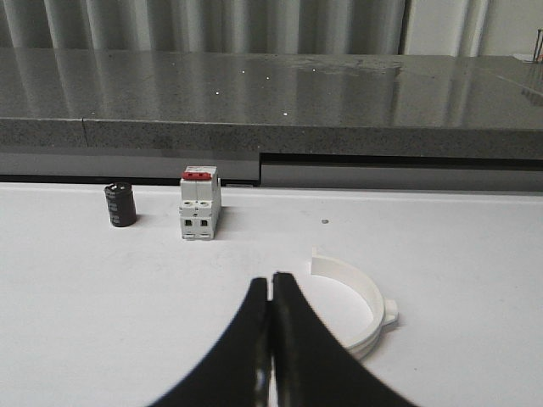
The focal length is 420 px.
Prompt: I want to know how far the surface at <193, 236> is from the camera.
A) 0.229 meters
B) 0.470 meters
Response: B

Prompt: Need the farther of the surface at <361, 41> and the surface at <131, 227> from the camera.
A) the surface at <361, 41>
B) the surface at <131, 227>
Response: A

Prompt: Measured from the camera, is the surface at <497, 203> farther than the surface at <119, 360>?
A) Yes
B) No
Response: A

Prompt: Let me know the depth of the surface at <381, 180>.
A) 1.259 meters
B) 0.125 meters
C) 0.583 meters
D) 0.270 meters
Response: C

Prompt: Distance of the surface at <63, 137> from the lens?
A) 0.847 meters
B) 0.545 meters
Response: B

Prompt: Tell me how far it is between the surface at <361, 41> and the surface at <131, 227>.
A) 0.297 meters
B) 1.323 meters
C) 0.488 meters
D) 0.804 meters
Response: D

